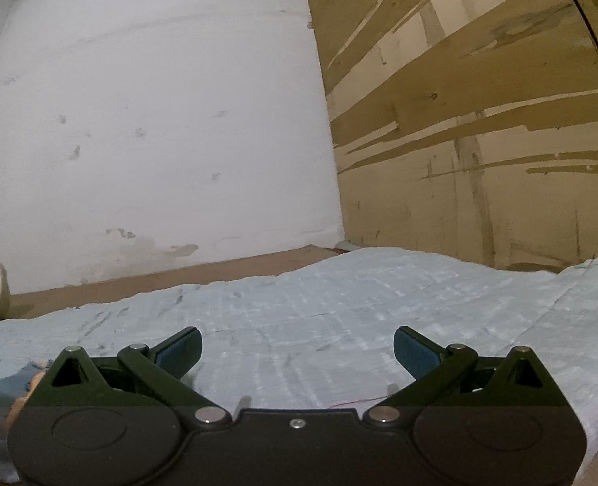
[INFO] Distance (the surface at (140, 139), the surface at (181, 125)): 0.2 metres
[INFO] the surface at (245, 282) depth: 0.6 metres
[INFO] greater camera distance (the surface at (112, 333), the surface at (149, 58)): the surface at (149, 58)
[INFO] the surface at (473, 139)/the surface at (181, 125) closer to camera: the surface at (473, 139)
